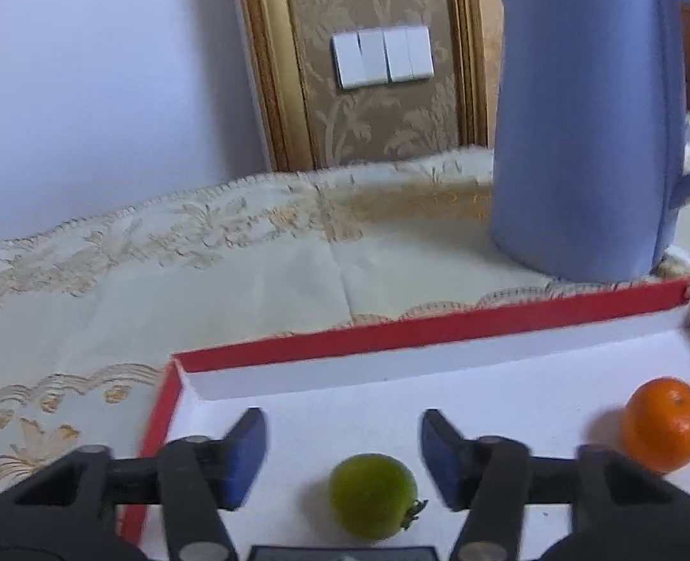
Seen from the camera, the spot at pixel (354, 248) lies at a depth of 379 mm.
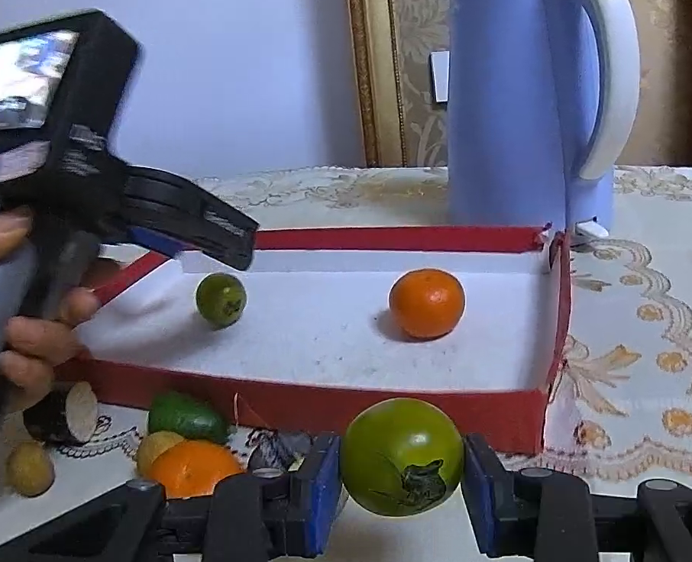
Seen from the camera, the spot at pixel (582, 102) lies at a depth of 393 mm.
